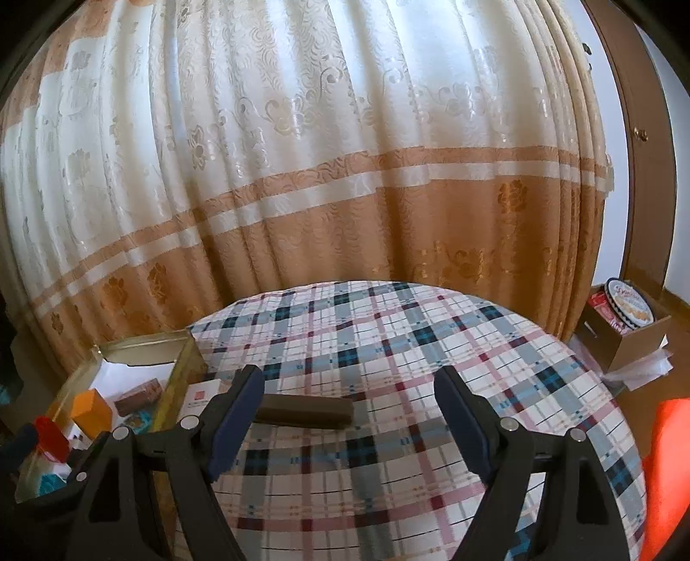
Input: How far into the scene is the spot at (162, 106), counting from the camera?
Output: ~0.283 m
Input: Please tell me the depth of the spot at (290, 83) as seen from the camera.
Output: ~0.312 m
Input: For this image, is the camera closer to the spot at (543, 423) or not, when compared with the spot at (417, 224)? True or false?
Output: true
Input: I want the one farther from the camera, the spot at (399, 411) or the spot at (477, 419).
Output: the spot at (399, 411)
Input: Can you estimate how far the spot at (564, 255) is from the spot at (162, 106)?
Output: ~0.866 m
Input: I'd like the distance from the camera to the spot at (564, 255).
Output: ~0.449 m
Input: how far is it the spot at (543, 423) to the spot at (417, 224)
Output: ~0.364 m
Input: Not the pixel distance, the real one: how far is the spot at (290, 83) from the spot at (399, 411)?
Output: ~0.465 m
